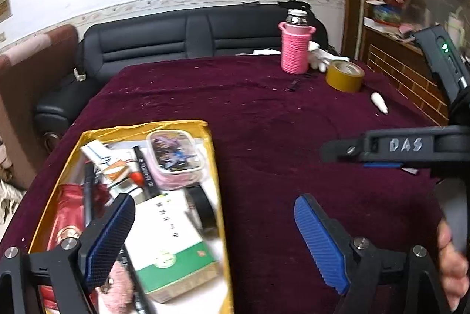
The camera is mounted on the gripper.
<question>Which would a vertical shutter slit moving right-to-left across the frame expose last, the red pouch or the black tape roll?</question>
<answer>The red pouch</answer>
<question>If this photo were printed on clear film and viewed from the back, would the red pouch be on the right or left of the black tape roll?</question>
<answer>Right</answer>
